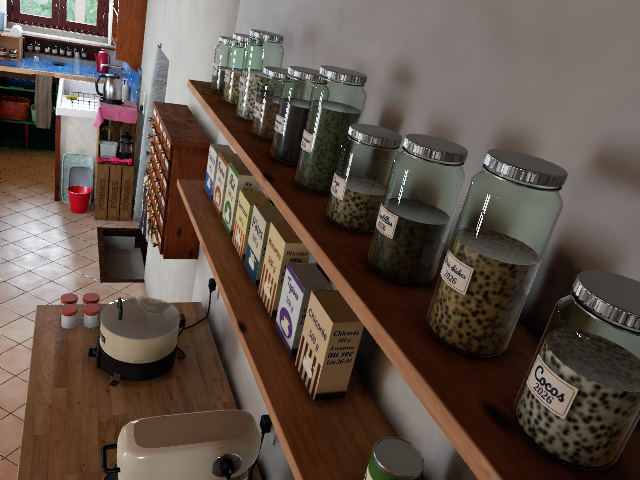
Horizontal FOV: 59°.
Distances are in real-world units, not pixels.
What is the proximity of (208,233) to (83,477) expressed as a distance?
716 mm

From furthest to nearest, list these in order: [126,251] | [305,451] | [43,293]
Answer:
[126,251]
[43,293]
[305,451]

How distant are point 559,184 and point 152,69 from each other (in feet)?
13.97

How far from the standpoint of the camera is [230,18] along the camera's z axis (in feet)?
7.41

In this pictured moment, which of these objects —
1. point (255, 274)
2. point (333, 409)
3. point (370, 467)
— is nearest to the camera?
point (370, 467)

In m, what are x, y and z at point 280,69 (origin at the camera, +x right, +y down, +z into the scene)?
(-0.089, -0.383, 1.271)

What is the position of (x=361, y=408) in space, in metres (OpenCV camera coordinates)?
(0.074, 0.302, 1.014)

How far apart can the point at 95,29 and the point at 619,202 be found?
22.967 feet

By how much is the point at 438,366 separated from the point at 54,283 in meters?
3.87

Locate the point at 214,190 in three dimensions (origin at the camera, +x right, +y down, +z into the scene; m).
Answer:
(-0.325, -0.152, 1.743)

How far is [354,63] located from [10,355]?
2.89 m

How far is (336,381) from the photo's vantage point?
100.4 centimetres

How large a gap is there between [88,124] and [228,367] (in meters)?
3.71

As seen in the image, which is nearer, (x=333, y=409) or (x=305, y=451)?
(x=305, y=451)

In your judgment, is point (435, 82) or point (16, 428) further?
point (16, 428)

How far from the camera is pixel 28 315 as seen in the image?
11.619 feet

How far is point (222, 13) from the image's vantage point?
2375mm

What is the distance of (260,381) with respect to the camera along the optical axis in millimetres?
1031

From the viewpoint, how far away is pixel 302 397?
1.01 metres

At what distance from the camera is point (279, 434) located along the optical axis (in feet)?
3.06

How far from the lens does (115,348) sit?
1.80 meters

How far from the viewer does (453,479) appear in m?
0.84

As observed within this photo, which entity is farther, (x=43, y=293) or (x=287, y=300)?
(x=43, y=293)
